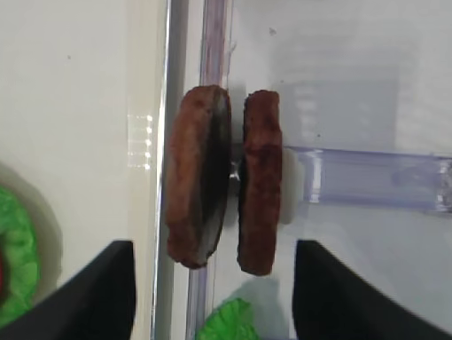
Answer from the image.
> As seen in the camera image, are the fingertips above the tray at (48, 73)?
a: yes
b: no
b: no
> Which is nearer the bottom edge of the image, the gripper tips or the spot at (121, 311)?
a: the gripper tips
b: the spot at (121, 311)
b: the spot at (121, 311)
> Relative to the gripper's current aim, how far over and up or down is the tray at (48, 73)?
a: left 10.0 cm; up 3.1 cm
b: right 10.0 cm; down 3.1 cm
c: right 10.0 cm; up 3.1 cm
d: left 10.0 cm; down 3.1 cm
a: left 10.0 cm; up 3.1 cm
